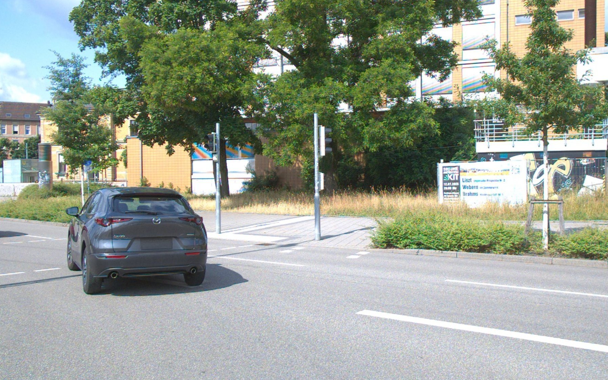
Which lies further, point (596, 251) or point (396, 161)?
point (396, 161)

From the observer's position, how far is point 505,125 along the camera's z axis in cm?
1285

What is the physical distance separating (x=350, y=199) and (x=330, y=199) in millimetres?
1829

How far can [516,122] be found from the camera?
12.2m

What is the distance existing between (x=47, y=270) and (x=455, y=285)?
295 inches

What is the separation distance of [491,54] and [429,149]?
1804 cm

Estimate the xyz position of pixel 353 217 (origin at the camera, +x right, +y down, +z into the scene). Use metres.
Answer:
(1.95, 1.02, 21.56)

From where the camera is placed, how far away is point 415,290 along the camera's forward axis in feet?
27.6

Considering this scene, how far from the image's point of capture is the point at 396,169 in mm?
30932

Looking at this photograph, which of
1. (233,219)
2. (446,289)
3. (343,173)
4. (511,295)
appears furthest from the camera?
(343,173)

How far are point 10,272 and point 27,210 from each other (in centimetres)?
1721

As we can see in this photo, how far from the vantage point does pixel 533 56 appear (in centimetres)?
1191

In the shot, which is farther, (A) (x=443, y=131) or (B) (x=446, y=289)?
(A) (x=443, y=131)

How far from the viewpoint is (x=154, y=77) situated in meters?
23.7

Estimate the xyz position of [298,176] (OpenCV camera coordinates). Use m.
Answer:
(-0.43, -0.93, 40.60)

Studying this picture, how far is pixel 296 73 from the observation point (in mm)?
25661

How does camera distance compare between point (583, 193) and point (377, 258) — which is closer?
point (377, 258)

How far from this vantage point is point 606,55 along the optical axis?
2584 cm

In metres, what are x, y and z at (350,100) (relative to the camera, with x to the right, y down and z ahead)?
(2.13, -3.90, 25.22)

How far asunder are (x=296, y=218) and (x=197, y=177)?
23.4 meters

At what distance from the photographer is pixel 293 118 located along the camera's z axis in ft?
79.6

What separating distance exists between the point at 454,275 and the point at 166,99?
54.5 feet

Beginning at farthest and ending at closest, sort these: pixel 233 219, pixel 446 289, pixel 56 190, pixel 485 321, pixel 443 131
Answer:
1. pixel 56 190
2. pixel 443 131
3. pixel 233 219
4. pixel 446 289
5. pixel 485 321
